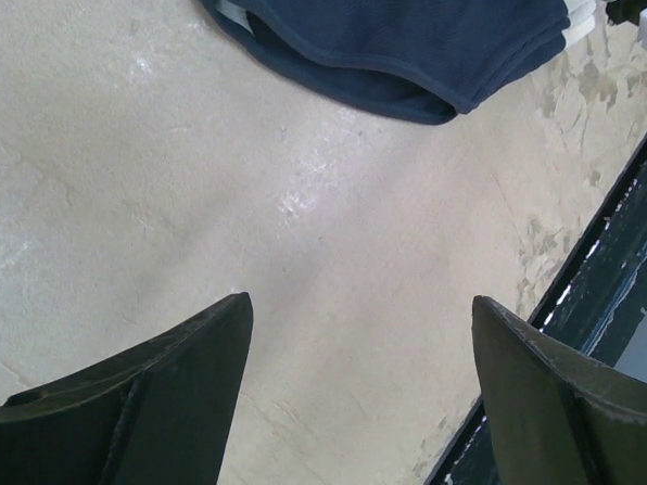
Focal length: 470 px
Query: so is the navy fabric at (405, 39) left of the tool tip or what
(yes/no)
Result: No.
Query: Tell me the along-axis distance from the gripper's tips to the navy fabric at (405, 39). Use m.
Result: Roughly 0.161m.
